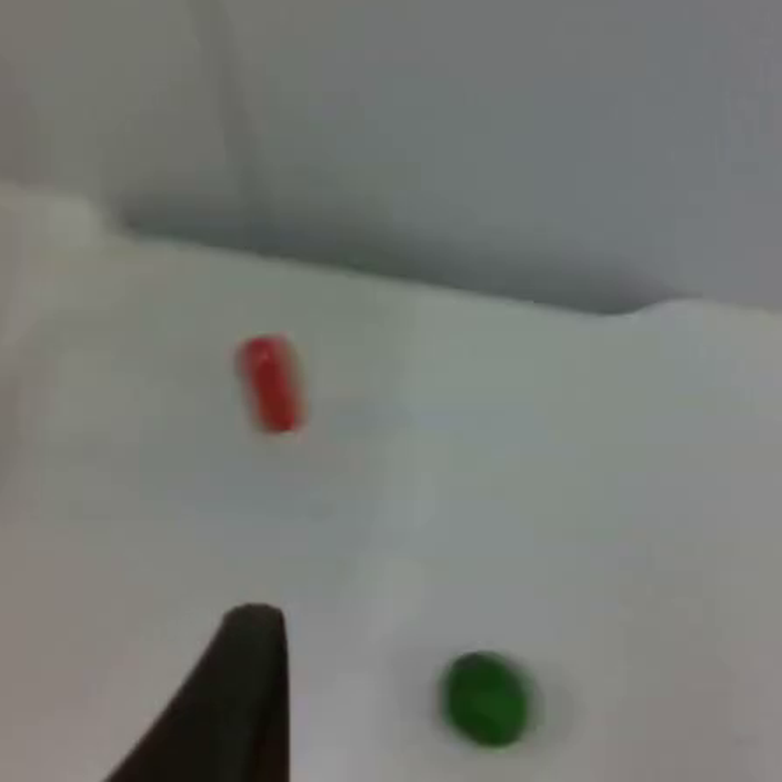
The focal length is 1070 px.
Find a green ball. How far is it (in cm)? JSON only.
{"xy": [486, 693], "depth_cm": 48.1}
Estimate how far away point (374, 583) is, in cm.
56.0
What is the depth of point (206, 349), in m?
0.678
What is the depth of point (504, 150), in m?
0.627
